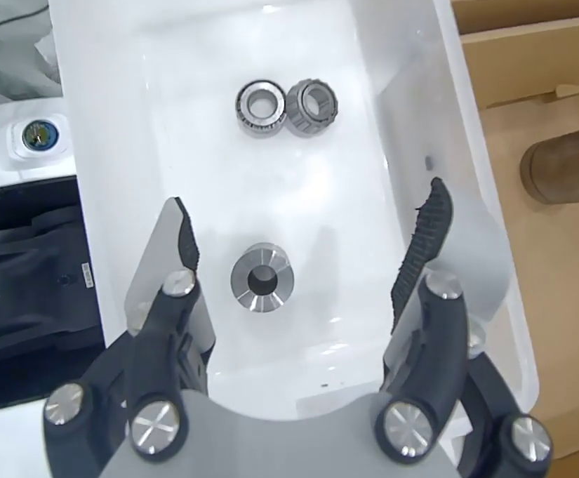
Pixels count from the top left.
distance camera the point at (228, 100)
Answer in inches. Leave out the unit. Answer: 9.7
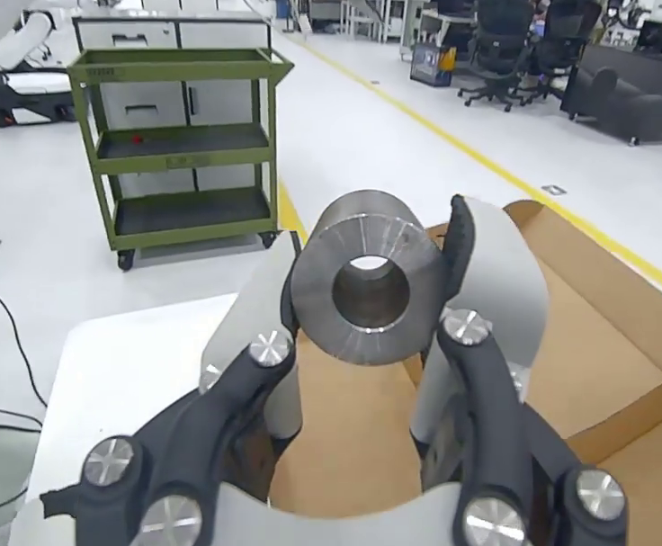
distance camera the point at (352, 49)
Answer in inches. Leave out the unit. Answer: 214.3
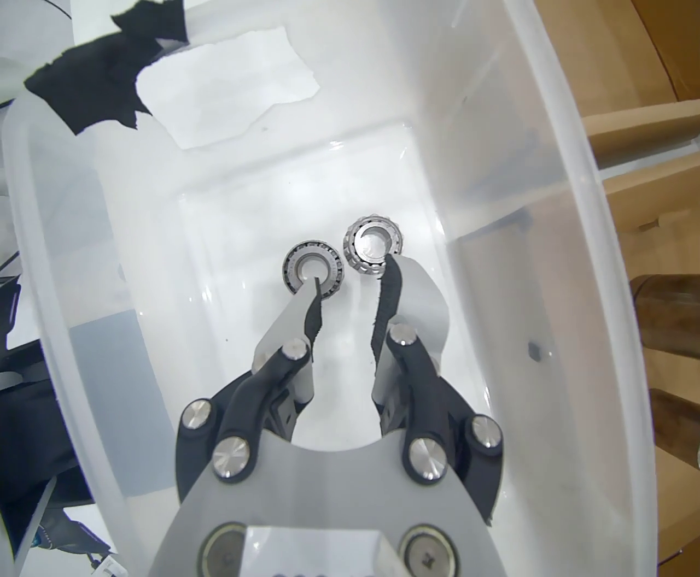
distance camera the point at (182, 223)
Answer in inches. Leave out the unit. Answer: 7.2
